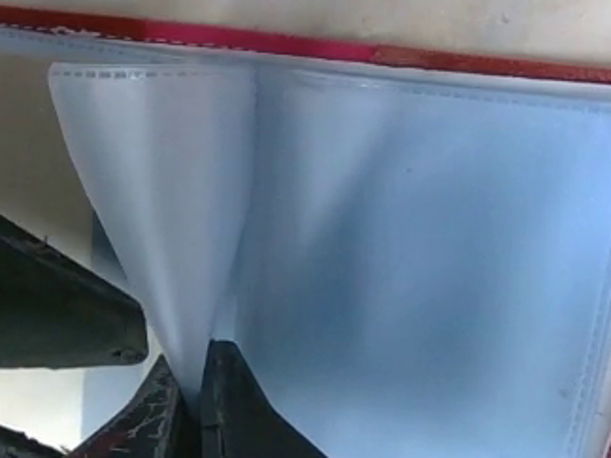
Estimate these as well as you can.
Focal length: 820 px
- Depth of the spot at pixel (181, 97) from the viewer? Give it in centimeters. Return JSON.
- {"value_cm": 12.2}
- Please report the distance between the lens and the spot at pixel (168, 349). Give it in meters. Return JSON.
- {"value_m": 0.127}
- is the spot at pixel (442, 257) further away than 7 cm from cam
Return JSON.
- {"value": true}
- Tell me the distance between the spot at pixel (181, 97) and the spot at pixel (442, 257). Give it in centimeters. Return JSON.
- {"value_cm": 5.3}
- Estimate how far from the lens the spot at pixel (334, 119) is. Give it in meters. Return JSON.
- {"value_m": 0.143}
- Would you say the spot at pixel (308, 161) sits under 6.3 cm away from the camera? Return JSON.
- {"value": false}
